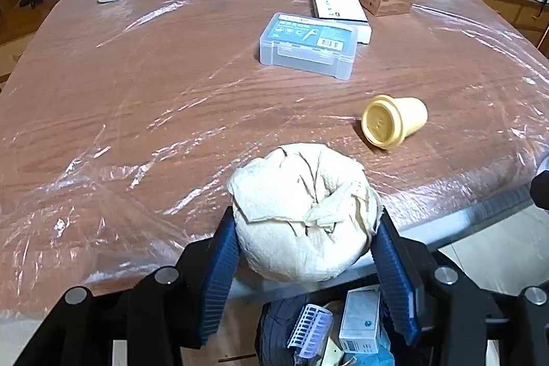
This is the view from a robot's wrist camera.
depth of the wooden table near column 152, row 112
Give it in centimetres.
22.2 cm.
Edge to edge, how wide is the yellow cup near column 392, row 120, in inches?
1.9 in.
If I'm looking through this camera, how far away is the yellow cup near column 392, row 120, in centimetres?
19.9 cm.
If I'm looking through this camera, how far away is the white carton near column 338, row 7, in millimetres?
316 mm.
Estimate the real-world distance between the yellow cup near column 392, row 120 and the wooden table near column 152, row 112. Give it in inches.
6.9 in.
